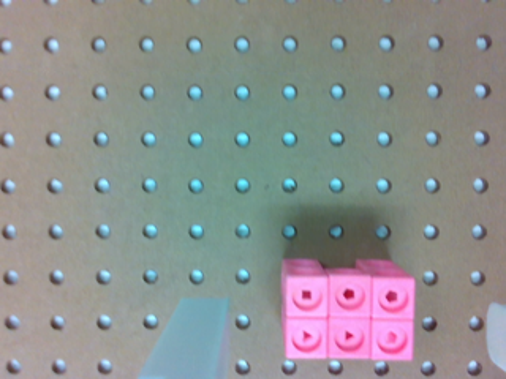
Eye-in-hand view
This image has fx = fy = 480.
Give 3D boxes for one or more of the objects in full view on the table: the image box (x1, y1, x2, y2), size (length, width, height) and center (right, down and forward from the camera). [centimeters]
1. pink plastic cube block: [283, 265, 329, 317], [2.1, 2.0, 4.0], [2.4, 4.7, 24.3] cm

